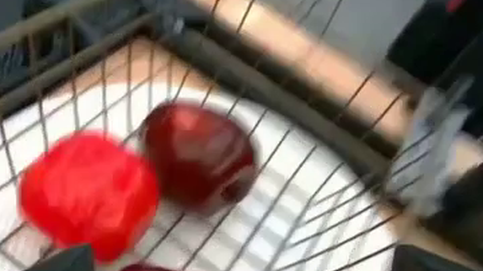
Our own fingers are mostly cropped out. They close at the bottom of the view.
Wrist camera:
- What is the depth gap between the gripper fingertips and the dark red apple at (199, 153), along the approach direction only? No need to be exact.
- Roughly 17 cm.
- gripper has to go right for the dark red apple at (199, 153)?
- No
